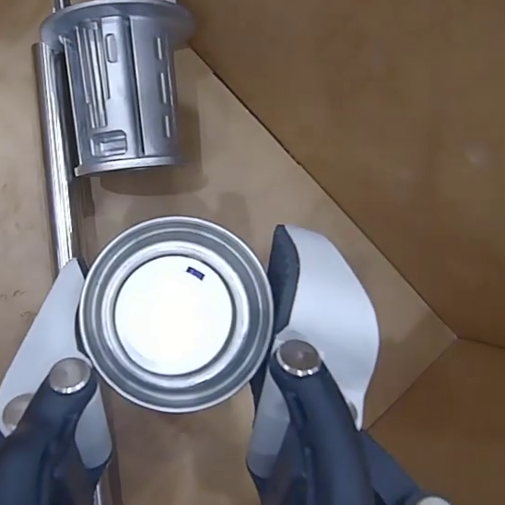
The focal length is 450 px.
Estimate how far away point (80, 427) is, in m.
0.08
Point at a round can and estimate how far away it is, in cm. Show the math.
Location: (176, 320)
Edges: (78, 314), (273, 314)
Size in the image = 273 − 78 = 195 px
Actual size ≈ 4.0 cm
Depth = focal length × actual size ÷ size in the image = 450 × 4.0 ÷ 195 = 9.2 cm
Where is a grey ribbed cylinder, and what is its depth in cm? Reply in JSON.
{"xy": [125, 85], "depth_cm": 15.3}
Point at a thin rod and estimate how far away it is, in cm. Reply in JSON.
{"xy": [54, 144], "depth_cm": 17.4}
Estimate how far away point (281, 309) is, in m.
0.10
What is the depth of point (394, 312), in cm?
21.5
